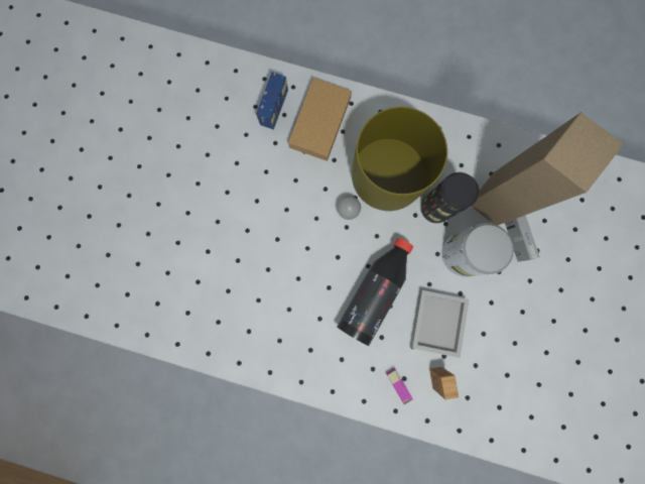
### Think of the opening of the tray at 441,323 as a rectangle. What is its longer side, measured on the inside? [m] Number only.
0.079

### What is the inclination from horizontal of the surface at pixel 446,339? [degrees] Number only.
0

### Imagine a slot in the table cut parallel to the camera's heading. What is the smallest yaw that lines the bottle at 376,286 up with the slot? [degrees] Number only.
31

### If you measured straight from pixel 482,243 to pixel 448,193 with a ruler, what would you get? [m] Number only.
0.088

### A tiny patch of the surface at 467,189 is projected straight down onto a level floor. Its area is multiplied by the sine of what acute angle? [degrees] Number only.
90

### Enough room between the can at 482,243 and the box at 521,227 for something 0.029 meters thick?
Yes.

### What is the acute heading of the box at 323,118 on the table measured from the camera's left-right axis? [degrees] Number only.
70

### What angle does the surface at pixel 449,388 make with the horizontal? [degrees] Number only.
0

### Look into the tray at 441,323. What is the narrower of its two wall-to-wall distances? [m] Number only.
0.063

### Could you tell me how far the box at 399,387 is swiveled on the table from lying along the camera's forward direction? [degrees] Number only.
29

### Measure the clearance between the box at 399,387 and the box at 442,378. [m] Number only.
0.037

